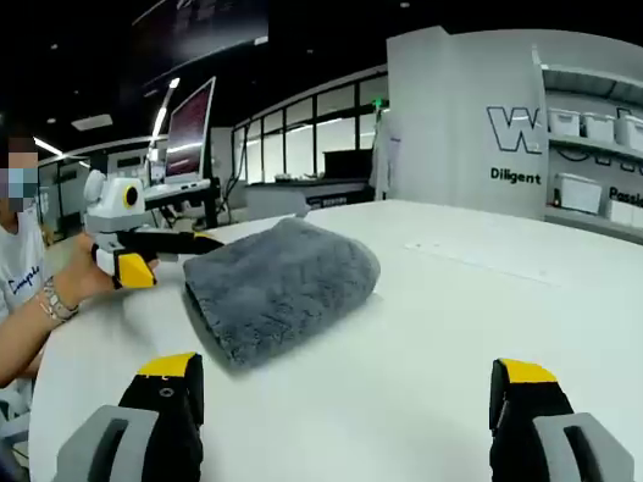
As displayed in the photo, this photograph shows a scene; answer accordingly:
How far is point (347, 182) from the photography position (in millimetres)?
2637

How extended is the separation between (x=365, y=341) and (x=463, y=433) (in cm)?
11.4

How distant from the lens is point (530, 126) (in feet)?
5.363

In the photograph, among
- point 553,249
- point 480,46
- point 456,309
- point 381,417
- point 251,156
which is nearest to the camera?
point 381,417

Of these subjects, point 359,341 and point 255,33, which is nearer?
point 359,341

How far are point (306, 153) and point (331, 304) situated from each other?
491.2cm

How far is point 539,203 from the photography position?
1.731 metres

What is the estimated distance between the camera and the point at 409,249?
1.416ft

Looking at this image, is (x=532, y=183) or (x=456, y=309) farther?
(x=532, y=183)

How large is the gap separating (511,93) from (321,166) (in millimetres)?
3446

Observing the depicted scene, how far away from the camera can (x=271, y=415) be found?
0.131 m

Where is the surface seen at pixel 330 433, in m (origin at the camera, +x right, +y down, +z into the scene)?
(0.003, 0.109, 0.117)

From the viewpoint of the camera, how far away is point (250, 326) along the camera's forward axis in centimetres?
18.0

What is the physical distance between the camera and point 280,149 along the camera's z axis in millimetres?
5368

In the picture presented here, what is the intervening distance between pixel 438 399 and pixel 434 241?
1.279ft

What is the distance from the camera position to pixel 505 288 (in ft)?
0.853

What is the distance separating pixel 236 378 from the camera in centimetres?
16.1

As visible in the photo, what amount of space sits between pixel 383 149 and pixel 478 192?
3.508 ft

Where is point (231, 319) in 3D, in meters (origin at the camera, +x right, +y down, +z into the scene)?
(-0.070, 0.060, 0.185)

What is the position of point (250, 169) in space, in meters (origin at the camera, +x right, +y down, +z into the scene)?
(-1.812, -1.818, 6.218)

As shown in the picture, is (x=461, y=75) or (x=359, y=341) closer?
(x=359, y=341)

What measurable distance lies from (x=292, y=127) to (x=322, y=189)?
10.457ft

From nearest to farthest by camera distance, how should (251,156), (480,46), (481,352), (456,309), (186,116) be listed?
(481,352) → (456,309) → (186,116) → (480,46) → (251,156)
